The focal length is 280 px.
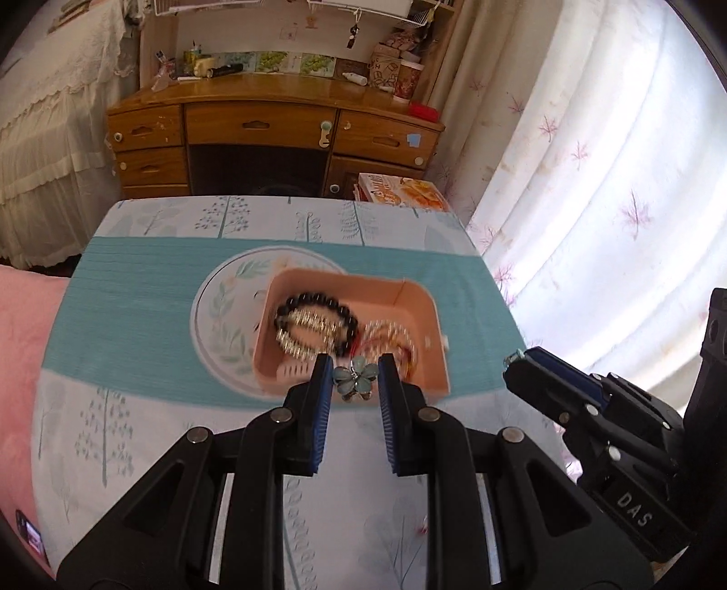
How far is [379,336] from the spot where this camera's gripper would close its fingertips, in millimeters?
174

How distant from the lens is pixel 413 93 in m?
0.865

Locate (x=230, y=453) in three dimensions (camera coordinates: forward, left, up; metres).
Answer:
(0.063, 0.036, -0.048)

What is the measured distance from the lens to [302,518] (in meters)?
0.174

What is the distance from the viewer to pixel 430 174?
0.954 meters

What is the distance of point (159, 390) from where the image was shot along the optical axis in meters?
0.212

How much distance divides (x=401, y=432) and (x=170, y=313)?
29.8 cm

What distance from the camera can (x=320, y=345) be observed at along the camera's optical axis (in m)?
0.286

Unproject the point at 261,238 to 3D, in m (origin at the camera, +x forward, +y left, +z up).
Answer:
(0.370, 0.133, 0.066)

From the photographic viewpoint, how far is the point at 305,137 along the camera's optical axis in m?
0.773

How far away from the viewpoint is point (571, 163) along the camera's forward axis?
1.226ft

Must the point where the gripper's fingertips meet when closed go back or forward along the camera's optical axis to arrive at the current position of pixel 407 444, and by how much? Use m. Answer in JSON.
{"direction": "back", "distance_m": 0.062}

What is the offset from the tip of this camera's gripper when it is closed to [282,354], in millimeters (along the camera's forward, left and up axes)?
(138, 74, -35)

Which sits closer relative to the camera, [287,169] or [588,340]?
[588,340]

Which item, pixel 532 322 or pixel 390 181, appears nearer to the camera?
pixel 532 322

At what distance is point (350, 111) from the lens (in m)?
0.721

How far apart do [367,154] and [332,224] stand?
21.28 inches

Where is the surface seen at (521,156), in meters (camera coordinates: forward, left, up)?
(0.521, -0.386, 0.302)

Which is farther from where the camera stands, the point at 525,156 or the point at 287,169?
the point at 287,169

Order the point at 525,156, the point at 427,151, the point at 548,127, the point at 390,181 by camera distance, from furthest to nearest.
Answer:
the point at 427,151, the point at 390,181, the point at 525,156, the point at 548,127

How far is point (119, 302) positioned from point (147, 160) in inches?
31.17

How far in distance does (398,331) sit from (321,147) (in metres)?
0.714

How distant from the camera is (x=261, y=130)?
733 mm

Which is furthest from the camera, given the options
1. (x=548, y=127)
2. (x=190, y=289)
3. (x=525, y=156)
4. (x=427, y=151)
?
(x=427, y=151)

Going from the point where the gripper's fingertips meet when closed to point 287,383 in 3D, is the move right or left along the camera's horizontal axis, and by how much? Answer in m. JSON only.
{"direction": "left", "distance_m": 0.056}

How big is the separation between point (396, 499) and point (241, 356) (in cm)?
20.8
